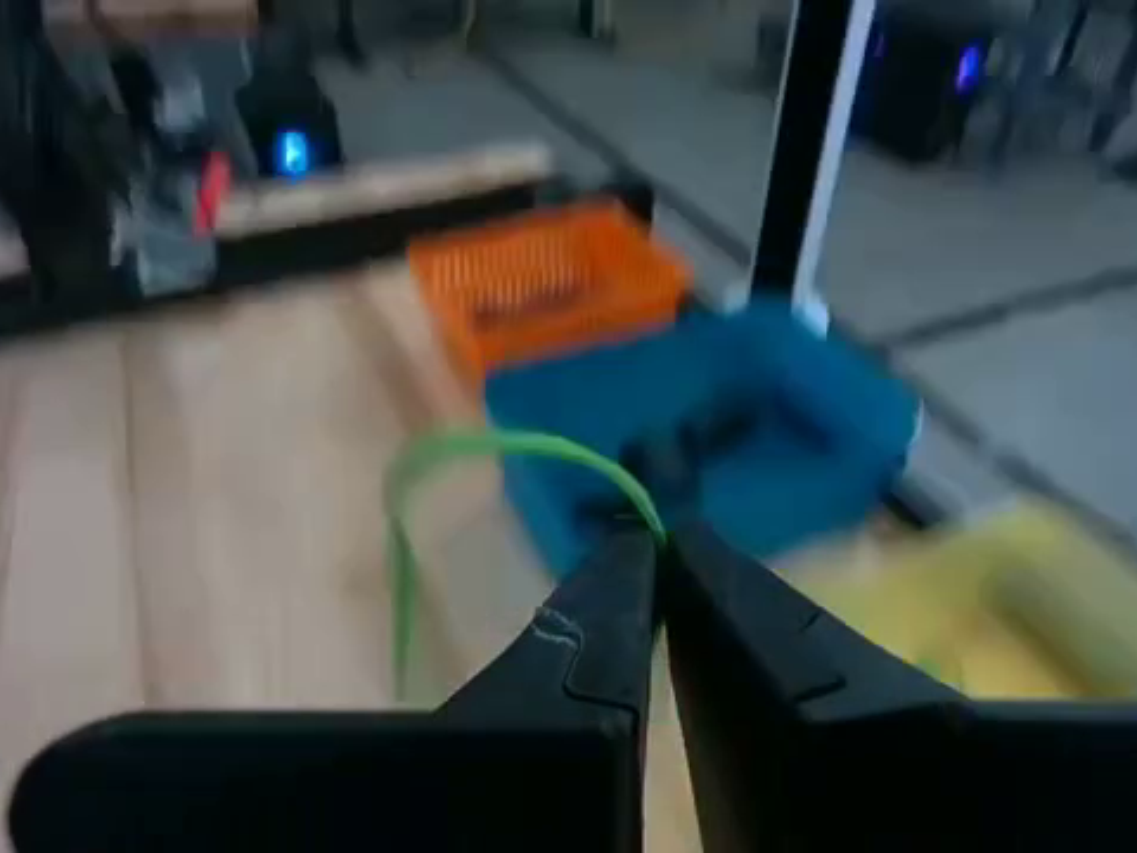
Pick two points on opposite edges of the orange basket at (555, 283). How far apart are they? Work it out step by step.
True span ≈ 15.3 cm
Edge pixels: (434, 317), (661, 246)
Span in the image = √((661 - 434)² + (317 - 246)²) = 238 px
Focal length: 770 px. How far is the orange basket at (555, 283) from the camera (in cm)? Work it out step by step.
Distance = focal length · true span / span in the image = 770 · 15.3 / 238 = 49.5 cm
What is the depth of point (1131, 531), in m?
1.529
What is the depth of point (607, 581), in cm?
8.1
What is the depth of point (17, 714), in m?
0.300
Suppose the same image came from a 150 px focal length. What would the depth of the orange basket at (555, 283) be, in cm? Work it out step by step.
Distance = focal length · true span / span in the image = 150 · 15.3 / 238 = 9.6 cm
